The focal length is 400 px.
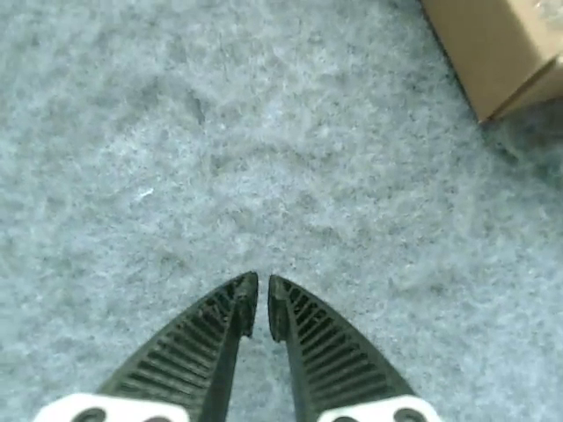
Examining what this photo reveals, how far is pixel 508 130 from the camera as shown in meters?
0.14

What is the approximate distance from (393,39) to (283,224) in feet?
0.27

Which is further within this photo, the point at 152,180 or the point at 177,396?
the point at 152,180

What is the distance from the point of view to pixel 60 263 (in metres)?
0.14

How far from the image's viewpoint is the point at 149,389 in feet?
0.26

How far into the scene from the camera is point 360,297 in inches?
5.35

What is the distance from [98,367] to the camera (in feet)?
0.45

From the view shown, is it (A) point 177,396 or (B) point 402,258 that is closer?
(A) point 177,396

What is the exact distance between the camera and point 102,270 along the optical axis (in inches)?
5.60

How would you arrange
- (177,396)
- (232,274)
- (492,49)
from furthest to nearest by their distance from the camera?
1. (232,274)
2. (492,49)
3. (177,396)

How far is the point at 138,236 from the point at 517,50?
13.3 cm

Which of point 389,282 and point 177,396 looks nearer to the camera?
point 177,396

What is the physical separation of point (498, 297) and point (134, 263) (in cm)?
12.6

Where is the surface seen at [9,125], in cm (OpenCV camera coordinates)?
(-10.9, -3.3, 15.3)

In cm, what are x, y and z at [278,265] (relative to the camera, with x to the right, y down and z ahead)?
(-0.5, 1.9, 13.9)

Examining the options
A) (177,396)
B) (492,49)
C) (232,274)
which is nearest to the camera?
(177,396)

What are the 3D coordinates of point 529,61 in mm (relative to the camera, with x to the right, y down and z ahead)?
(63, -40, 106)

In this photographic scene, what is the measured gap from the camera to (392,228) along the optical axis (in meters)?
0.14

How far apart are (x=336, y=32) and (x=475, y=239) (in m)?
0.09

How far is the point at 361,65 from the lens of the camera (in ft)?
0.49

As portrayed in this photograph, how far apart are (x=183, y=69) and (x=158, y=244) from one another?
6.8 centimetres

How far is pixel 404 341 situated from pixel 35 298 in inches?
5.12

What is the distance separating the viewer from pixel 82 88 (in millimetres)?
154
